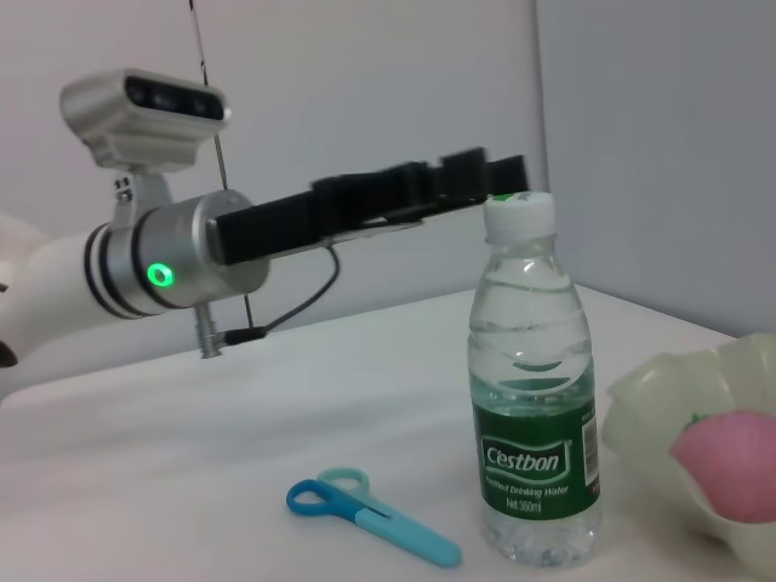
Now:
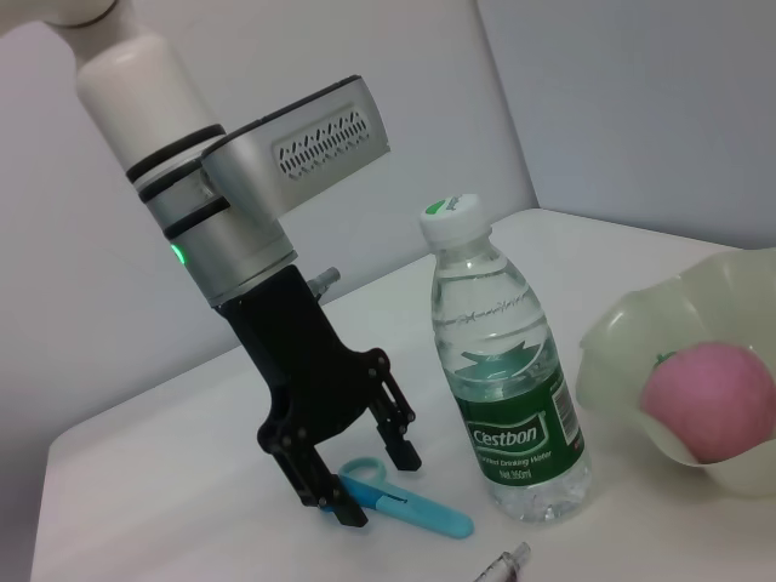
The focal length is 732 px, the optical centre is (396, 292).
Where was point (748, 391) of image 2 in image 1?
out of view
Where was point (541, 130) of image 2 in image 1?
[578, 200]
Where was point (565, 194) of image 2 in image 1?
[589, 268]
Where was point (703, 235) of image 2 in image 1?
[728, 331]
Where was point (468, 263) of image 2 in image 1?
[527, 265]
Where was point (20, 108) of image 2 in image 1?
[73, 52]
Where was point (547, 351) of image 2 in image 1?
[585, 378]
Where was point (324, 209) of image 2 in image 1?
hidden
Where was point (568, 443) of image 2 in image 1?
[586, 483]
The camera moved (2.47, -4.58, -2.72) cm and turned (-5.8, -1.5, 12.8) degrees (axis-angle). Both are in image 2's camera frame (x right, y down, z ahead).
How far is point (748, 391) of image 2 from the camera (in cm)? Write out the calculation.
Same point in image 1: out of view, so can't triangulate
Depth ≈ 36.3 cm
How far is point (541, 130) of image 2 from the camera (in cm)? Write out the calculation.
Same point in image 1: (578, 200)
Lens distortion: small
Without the rotation = (578, 200) rotated by (5.8, 1.5, -12.8) degrees = (568, 82)
Parallax in y = 82 − 130 = -48 px
Pixels from centre = 82 − 292 = -210 px
Depth = (focal length × move down − pixels from centre × move ahead) / parallax = (732 × (-4.58) − (-210) × (-2.72)) / (-48) = (-3352.56 − 571.2) / (-48) = -3923.76 / (-48) = 81.7 cm
